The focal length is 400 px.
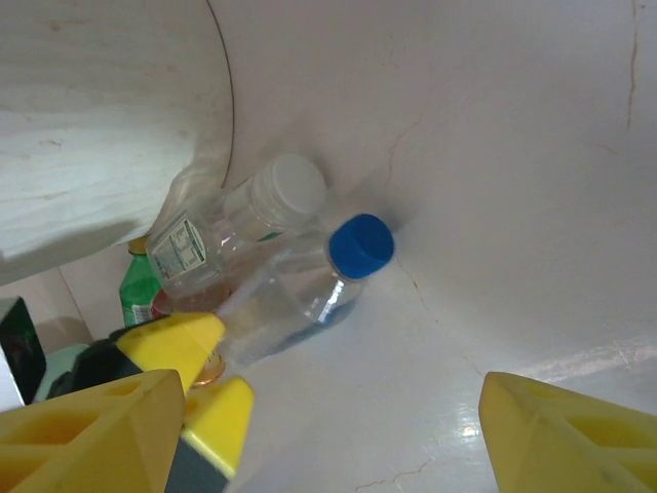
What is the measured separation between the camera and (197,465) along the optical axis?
164 mm

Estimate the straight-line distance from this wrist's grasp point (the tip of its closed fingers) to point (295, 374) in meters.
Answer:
0.250

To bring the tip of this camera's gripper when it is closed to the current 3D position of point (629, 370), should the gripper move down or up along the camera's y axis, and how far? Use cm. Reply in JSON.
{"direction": "down", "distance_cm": 1.9}

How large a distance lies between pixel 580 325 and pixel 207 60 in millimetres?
262

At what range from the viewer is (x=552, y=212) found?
0.172 m

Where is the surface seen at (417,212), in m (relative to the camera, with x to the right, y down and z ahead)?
(0.048, -0.018, 0.215)

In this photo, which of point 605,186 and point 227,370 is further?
point 227,370

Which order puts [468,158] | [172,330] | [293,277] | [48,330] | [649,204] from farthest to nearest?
[48,330]
[172,330]
[293,277]
[468,158]
[649,204]

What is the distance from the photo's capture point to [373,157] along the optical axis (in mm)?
223

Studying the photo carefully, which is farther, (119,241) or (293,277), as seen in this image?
(119,241)

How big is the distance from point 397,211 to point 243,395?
0.406ft

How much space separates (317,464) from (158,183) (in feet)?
0.876

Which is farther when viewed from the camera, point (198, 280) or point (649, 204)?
point (198, 280)

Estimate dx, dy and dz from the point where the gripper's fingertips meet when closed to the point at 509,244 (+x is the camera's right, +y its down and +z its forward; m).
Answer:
(0.084, -0.034, 0.094)

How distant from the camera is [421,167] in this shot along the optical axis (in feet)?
0.676

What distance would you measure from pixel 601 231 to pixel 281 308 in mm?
164

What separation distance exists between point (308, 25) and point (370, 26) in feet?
0.139

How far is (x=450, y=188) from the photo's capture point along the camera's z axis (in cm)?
19.9

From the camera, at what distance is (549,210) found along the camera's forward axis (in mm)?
173

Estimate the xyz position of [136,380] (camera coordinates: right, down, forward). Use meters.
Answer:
(-0.040, 0.028, 0.084)

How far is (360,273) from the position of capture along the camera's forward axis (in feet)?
0.671

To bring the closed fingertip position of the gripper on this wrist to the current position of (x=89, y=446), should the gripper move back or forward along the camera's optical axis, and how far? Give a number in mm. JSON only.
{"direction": "back", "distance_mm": 33}

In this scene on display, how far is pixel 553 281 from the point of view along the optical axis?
180mm

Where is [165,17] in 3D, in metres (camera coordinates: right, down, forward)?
(-0.098, -0.140, 0.244)

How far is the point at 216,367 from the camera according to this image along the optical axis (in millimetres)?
366

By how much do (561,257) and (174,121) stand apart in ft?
0.750

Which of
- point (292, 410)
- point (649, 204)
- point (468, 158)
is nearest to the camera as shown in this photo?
point (649, 204)
